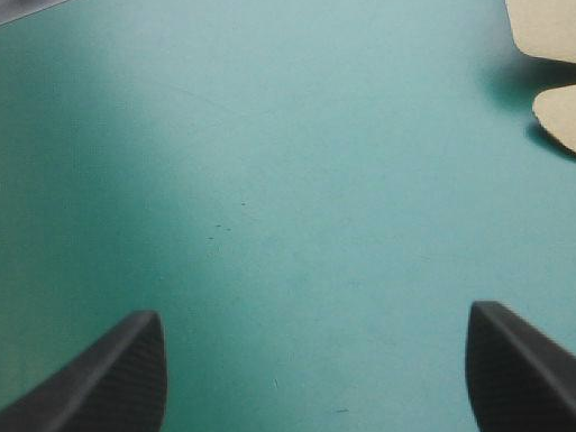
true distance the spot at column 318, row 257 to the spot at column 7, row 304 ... 25.5 cm
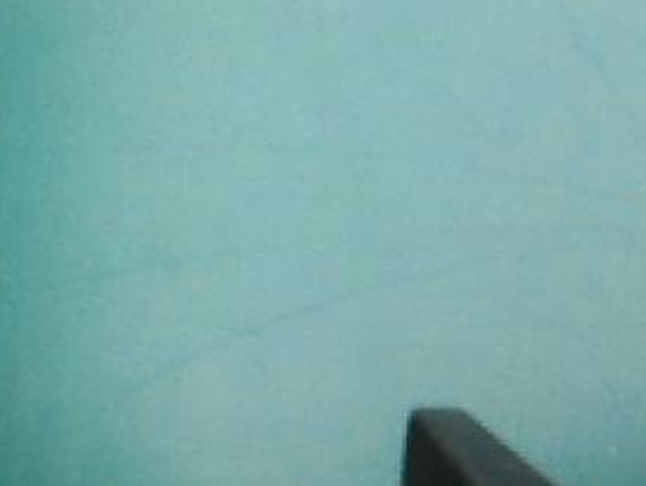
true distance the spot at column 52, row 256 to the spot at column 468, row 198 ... 10.7 cm
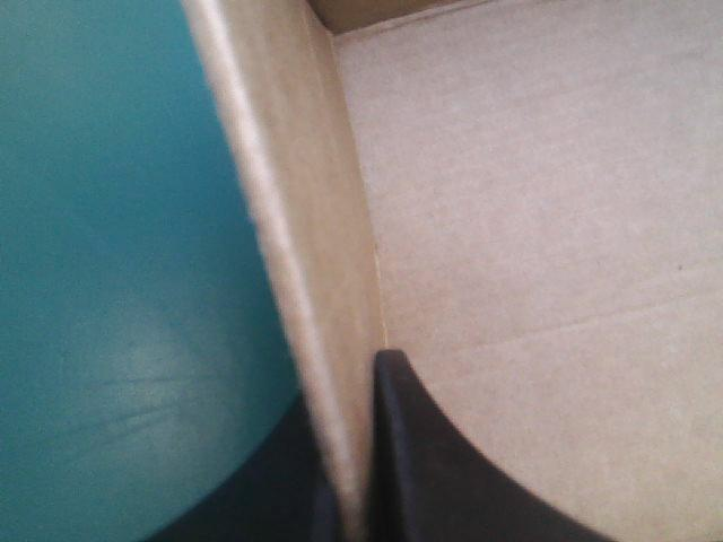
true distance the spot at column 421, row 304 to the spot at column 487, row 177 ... 4.3 cm
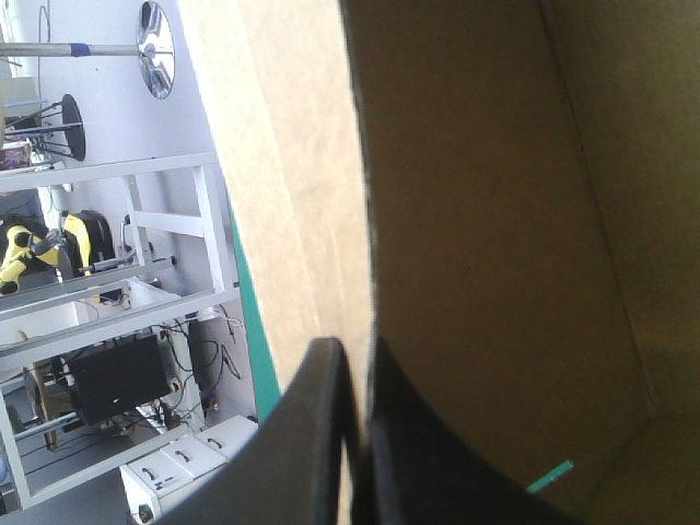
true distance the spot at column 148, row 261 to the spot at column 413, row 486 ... 323.6 cm
